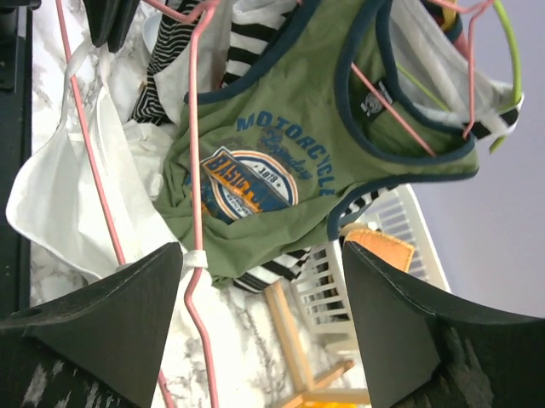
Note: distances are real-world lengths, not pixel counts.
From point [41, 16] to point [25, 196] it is 45.9 centimeters.
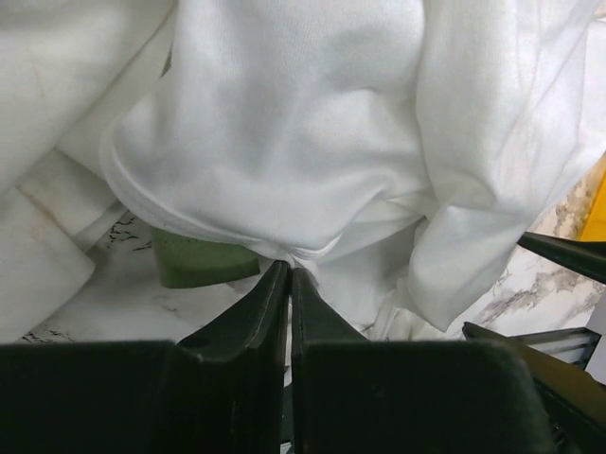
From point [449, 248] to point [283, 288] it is 7.3 centimeters.
